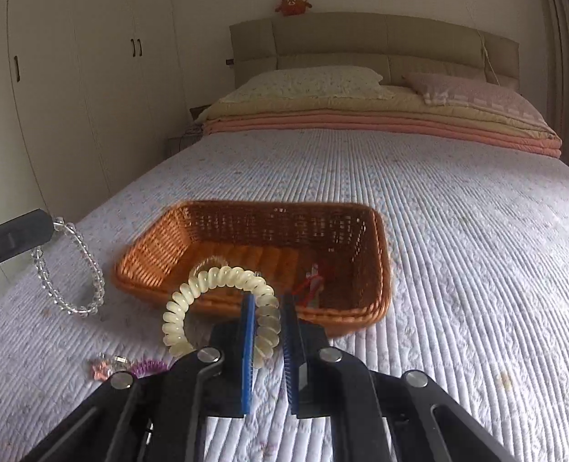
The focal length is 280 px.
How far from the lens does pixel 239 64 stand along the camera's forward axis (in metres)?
1.554

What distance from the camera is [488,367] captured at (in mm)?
196

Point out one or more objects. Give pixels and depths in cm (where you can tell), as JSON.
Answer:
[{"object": "basket", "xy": [379, 256], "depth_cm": 25.9}, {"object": "quilted bed", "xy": [474, 256], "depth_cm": 33.8}, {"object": "pale yellow coil hair tie", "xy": [220, 288]}, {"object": "pink star charm", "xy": [103, 368], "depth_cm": 21.5}]

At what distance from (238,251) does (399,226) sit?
9.89 inches

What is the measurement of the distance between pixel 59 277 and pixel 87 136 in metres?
1.143

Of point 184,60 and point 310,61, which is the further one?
point 184,60

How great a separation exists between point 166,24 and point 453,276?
222.0 centimetres

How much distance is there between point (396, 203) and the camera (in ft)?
1.605

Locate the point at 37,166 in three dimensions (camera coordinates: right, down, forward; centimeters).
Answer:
(-109.0, -29.2, 85.6)

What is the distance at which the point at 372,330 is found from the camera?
262 mm

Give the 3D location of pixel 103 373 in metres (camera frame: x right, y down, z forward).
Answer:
(-0.180, 0.144, 0.211)

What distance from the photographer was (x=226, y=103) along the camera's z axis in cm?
114.1

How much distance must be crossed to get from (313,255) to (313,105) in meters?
0.894

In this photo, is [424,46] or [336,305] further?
[424,46]

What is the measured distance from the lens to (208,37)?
1597mm

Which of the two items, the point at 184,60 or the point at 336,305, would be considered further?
the point at 184,60

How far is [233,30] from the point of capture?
1.428 metres

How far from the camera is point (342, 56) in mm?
1374
